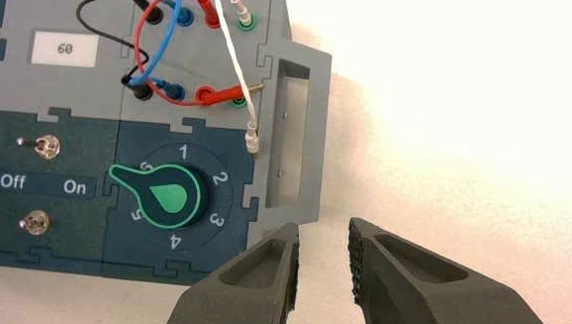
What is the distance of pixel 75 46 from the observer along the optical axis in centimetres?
31.2

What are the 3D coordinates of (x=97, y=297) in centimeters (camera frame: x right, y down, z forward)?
(-16.2, 11.7, 36.4)

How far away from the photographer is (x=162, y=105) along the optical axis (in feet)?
0.987

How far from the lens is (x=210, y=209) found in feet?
0.953

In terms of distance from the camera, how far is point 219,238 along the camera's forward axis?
28.8cm

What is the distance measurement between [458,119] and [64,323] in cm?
38.3

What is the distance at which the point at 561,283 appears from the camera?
0.346 m

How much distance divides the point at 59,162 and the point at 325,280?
22.7cm

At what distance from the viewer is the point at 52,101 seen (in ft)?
1.013

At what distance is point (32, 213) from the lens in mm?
298

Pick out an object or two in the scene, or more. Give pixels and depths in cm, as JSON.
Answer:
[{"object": "bottom switch", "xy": [34, 223], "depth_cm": 29.7}]

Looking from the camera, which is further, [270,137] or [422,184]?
[422,184]

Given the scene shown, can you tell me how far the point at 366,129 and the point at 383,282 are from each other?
276 millimetres

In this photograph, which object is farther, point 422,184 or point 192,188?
point 422,184

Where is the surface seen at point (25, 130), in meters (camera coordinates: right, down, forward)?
(-0.189, -0.023, 0.308)

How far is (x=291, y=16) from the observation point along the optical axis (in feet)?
1.224

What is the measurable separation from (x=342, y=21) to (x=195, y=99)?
0.158 m
